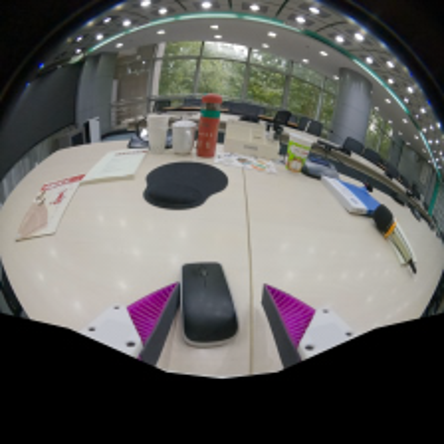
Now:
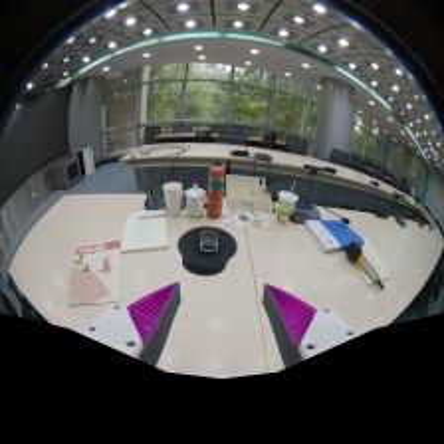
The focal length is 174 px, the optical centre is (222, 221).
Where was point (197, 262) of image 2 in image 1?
[165, 192]
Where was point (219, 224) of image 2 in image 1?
[209, 162]
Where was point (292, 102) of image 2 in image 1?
[308, 91]
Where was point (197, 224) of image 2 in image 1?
[180, 159]
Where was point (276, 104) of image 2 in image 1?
[292, 92]
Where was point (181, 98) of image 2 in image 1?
[195, 75]
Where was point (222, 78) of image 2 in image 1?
[238, 58]
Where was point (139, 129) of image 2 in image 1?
[149, 103]
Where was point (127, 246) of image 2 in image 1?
[89, 177]
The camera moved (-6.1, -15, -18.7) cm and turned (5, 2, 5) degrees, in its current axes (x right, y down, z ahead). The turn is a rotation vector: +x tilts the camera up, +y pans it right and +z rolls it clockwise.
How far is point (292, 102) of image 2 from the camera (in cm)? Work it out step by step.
Match in image 1: (308, 91)
Lens distortion: too large to triangulate
Estimated depth ≈ 433.4 cm
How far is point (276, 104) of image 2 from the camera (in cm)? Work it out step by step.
Match in image 1: (292, 92)
Lens distortion: too large to triangulate
Estimated depth ≈ 439.6 cm
